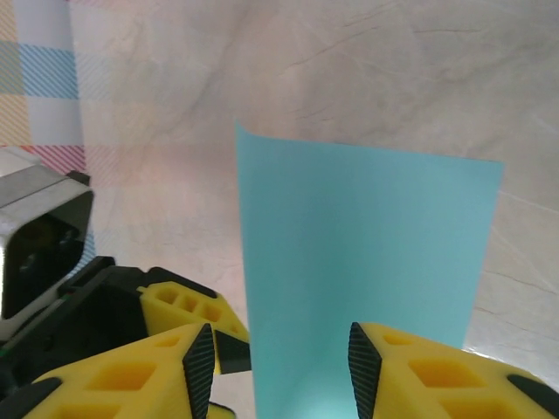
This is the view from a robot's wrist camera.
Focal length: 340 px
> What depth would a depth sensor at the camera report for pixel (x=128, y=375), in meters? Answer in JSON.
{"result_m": 0.072}
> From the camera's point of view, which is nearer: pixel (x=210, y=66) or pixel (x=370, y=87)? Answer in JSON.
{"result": "pixel (x=370, y=87)"}
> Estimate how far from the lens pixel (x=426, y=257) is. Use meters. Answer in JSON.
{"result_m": 0.155}
